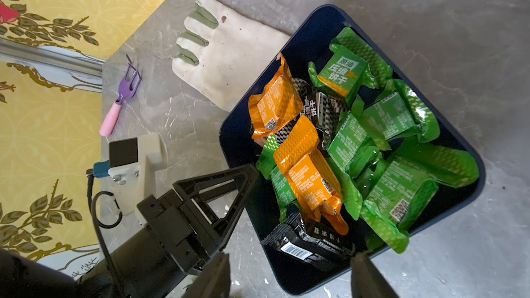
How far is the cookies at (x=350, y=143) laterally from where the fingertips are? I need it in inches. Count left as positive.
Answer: -2.1
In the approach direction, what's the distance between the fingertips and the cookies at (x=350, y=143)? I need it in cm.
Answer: 10.7
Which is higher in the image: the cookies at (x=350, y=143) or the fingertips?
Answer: the cookies at (x=350, y=143)
